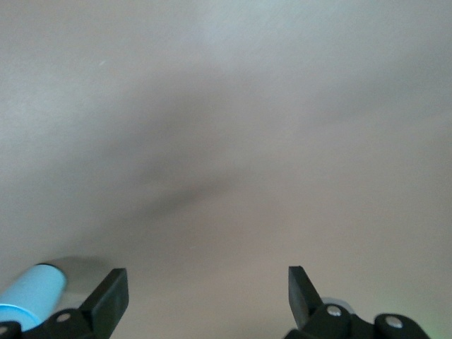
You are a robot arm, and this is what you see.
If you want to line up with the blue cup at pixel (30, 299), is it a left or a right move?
left

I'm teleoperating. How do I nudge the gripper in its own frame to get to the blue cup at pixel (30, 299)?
left 24.4 cm, down 13.0 cm, forward 17.8 cm

